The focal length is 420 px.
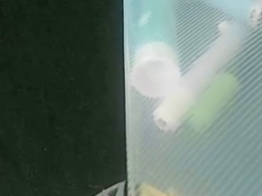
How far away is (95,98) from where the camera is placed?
279 mm

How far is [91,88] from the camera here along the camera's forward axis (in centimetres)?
27.9

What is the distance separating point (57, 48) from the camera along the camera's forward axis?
28.1cm

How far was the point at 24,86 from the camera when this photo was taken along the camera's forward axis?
0.28 metres

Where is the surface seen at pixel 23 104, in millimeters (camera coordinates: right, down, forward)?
(-70, 5, 285)

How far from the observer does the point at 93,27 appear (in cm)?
28.0

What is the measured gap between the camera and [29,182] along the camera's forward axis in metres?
0.29

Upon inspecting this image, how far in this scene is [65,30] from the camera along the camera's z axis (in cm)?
28.1

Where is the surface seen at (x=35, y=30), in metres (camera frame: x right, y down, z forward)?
(-0.061, -0.043, 0.283)

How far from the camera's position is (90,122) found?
0.919 ft

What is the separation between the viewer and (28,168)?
0.29 meters
